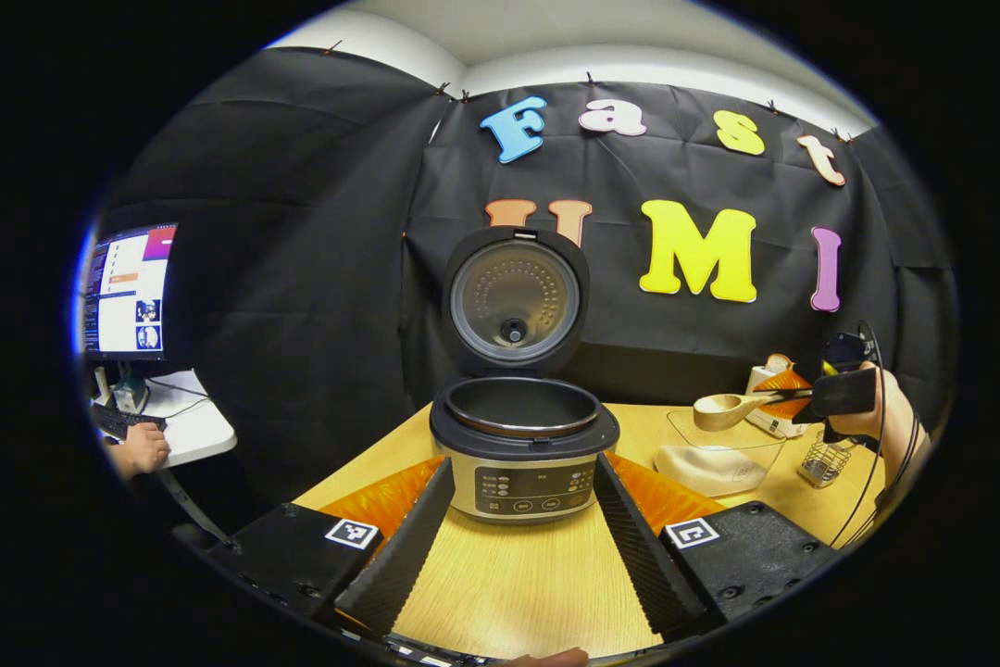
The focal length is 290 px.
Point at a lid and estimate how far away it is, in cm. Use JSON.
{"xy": [515, 285], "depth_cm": 40.8}
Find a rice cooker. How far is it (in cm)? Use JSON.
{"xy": [522, 429], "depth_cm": 24.9}
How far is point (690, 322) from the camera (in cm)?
65.7
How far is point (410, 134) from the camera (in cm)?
71.7
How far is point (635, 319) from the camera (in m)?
0.69
